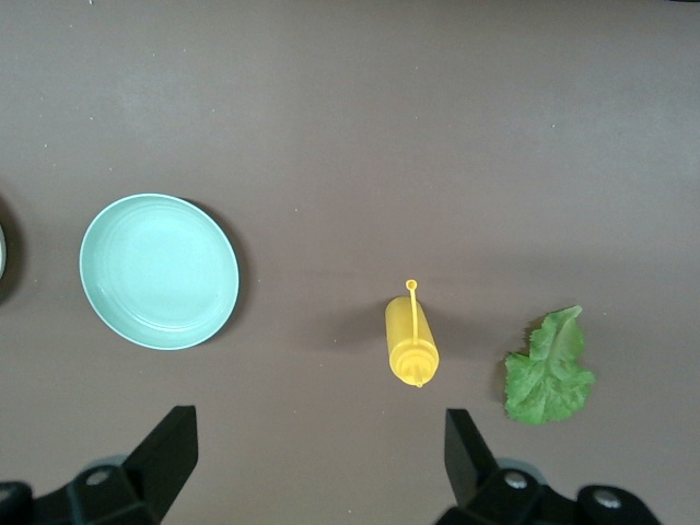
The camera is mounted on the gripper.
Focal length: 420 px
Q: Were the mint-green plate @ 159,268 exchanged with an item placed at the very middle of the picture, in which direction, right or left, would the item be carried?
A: left
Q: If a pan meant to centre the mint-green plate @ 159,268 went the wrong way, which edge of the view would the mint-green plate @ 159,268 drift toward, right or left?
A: left
